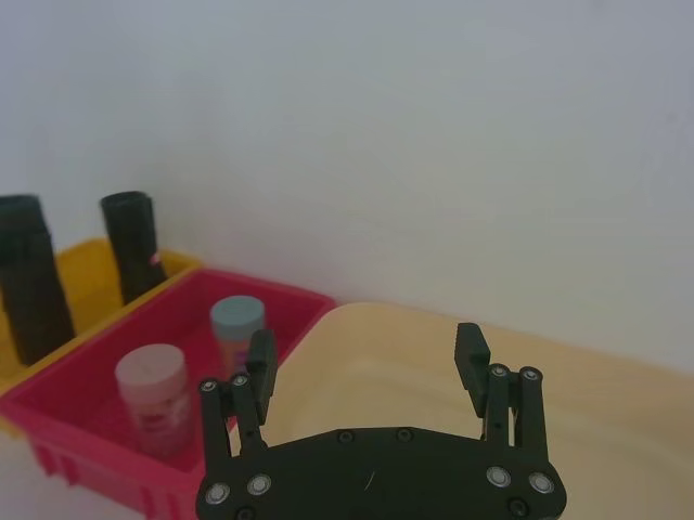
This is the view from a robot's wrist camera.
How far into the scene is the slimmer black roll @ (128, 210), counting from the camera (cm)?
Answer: Somewhere near 42.1 cm.
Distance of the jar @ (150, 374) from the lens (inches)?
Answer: It's 12.5 in away.
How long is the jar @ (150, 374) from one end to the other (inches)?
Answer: About 3.6 in, I think.
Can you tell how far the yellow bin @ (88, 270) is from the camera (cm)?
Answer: Roughly 53.4 cm from the viewpoint.
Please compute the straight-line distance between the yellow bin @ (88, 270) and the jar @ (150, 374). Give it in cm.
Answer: About 29.1 cm apart.
